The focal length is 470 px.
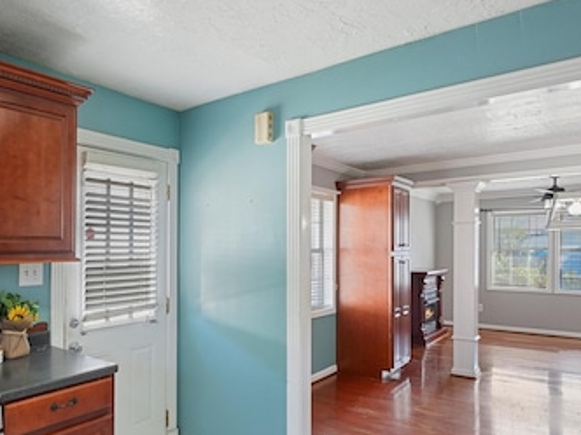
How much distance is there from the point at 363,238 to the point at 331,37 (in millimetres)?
3274

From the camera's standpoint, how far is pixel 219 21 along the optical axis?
214 cm

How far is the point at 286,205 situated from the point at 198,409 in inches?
60.5

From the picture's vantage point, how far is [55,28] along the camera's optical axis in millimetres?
2075

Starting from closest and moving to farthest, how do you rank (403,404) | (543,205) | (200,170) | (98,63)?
(98,63), (200,170), (403,404), (543,205)

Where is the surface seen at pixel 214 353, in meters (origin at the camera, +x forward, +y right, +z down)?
(3.05, -0.53, 0.92)

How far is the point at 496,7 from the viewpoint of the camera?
2283mm

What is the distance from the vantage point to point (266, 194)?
2923 mm

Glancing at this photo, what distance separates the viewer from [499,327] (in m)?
8.71

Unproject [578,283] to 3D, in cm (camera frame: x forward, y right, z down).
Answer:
(830, 437, 110)

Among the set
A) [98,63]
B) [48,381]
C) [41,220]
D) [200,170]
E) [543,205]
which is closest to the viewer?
[48,381]

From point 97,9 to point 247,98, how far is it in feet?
3.99

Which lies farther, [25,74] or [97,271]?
[97,271]

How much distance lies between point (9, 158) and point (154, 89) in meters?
1.17

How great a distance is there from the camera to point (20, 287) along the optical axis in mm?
2243

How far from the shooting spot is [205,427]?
3.04m

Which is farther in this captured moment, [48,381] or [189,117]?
[189,117]

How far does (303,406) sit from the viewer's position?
2.73 metres

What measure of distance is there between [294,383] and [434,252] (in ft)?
22.4

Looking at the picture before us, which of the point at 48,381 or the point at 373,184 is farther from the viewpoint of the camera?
the point at 373,184

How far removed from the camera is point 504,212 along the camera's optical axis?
865 centimetres

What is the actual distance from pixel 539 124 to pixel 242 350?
309 cm

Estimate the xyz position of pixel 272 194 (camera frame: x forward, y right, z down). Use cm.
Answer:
(291, -14, -13)
